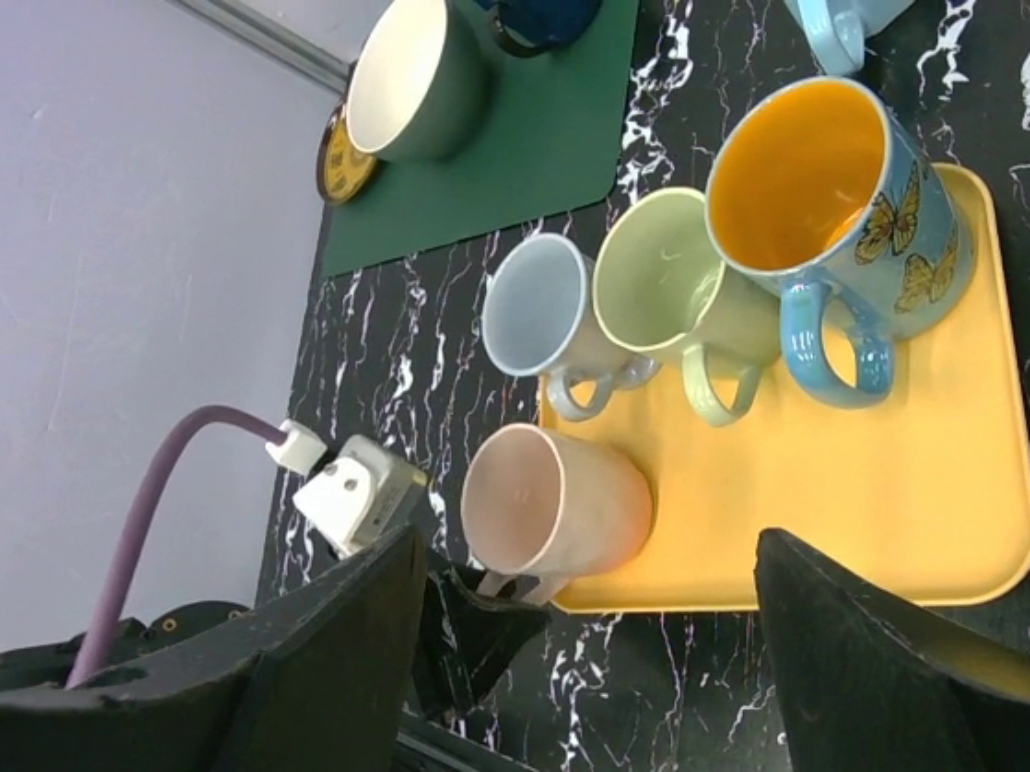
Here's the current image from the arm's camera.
**Suppose a detector swapped the horizontal pixel positions of the light blue mug at (833,210) and the green mug at (669,303), with x growing rightward. Would the x-value it gives the light blue mug at (833,210) be too small or too large?**
Too small

**Taking min over x of the image's centre point and the light blue mug at (833,210), which would be picked, the object or the centre?**
The centre

**Stitching this image onto the left end of a panorama, would the yellow tray at (911,489) sit nearer the stitch line than the far edge?**
Yes

